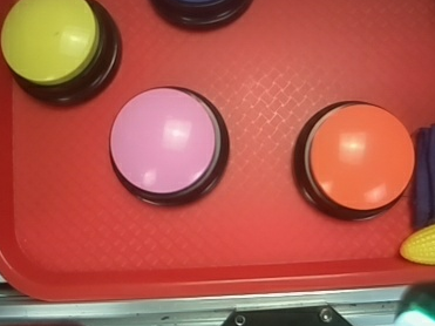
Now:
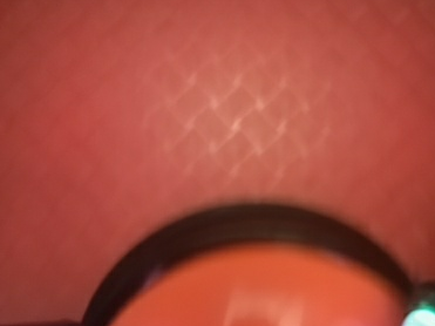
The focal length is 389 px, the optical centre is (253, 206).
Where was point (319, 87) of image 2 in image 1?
[360, 66]
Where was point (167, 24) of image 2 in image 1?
[306, 48]
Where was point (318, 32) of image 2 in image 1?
[358, 47]
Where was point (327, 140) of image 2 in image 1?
[365, 84]
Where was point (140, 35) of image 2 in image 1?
[297, 52]
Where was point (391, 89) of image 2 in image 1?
[385, 65]
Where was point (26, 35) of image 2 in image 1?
[256, 54]
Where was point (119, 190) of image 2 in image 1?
[295, 106]
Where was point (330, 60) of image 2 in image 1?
[363, 56]
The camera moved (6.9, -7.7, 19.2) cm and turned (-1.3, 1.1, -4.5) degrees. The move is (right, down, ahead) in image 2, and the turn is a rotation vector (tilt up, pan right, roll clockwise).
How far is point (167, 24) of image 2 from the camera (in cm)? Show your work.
Same point in image 1: (306, 48)
Lens distortion: small
With the camera's turn undone = (306, 48) rotated by (1.3, -1.1, 4.5) degrees = (312, 42)
Parallax in x = 312 - 167 = 145 px
Pixels from centre = 312 - 253 = 59 px
Depth = (focal length * move right - pixels from centre * move ahead) / parallax = (389 * 6.9 - 59 * 19.2) / 145 = (2684.1 - 1132.8) / 145 = 1551.3 / 145 = 10.7 cm
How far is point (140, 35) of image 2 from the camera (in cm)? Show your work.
Same point in image 1: (297, 52)
Lens distortion: small
With the camera's turn undone = (297, 52) rotated by (1.3, -1.1, 4.5) degrees = (302, 46)
Parallax in x = 302 - 140 = 162 px
Pixels from centre = 302 - 253 = 49 px
Depth = (focal length * move right - pixels from centre * move ahead) / parallax = (389 * 6.9 - 49 * 19.2) / 162 = (2684.1 - 940.8) / 162 = 1743.3 / 162 = 10.8 cm
